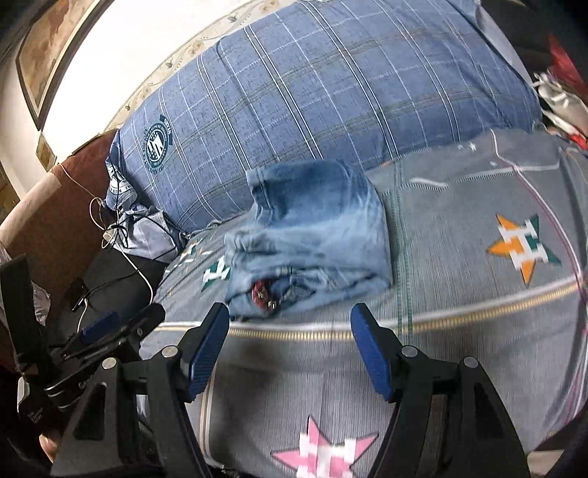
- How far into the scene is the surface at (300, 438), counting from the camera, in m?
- 0.162 meters
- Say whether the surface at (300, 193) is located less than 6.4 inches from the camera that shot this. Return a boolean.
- false
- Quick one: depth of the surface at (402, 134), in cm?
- 38.5 centimeters
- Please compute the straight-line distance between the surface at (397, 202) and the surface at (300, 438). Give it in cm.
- 32.9 centimeters
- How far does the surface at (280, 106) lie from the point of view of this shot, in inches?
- 16.4 inches
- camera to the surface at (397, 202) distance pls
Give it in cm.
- 30.9 centimeters
